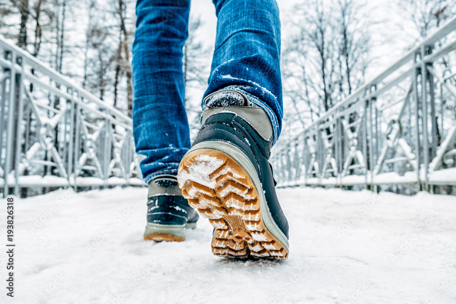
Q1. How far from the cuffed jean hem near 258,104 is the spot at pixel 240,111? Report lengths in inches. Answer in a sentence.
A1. In the real scene, the spot at pixel 240,111 and the cuffed jean hem near 258,104 are separated by 1.3 in, point to point.

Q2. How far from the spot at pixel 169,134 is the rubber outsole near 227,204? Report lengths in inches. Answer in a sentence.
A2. In the real scene, the rubber outsole near 227,204 and the spot at pixel 169,134 are separated by 12.5 in, point to point.

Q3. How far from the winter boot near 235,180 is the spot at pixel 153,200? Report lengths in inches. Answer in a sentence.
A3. In the real scene, the spot at pixel 153,200 and the winter boot near 235,180 are separated by 12.8 in, point to point.

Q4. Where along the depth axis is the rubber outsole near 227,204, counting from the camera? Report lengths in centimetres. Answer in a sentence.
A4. From where the picture was taken, the rubber outsole near 227,204 is about 54.7 cm away.

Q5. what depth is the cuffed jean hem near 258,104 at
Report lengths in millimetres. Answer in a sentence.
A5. Seen from the camera, the cuffed jean hem near 258,104 lies at a depth of 618 mm.

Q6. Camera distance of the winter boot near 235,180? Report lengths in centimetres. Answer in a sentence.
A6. The winter boot near 235,180 is at a depth of 53.2 cm.

